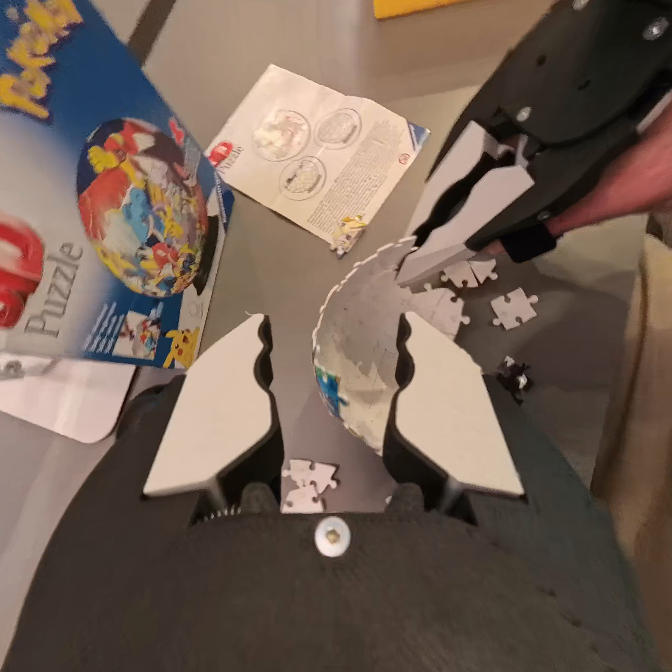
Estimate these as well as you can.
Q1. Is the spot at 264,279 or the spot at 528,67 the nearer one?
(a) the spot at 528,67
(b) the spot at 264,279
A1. (a)

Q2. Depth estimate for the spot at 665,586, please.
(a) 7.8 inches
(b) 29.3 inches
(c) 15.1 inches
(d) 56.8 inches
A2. (a)

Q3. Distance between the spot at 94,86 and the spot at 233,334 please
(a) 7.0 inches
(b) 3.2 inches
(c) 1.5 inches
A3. (a)

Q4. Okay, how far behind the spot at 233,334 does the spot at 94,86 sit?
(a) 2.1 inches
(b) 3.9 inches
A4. (a)

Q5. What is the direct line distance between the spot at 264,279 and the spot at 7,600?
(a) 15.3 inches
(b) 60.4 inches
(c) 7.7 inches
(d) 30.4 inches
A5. (a)

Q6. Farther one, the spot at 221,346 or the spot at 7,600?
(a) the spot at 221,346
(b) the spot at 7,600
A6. (b)

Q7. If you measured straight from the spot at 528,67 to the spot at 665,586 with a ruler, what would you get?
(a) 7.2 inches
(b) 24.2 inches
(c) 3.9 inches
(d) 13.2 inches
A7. (d)

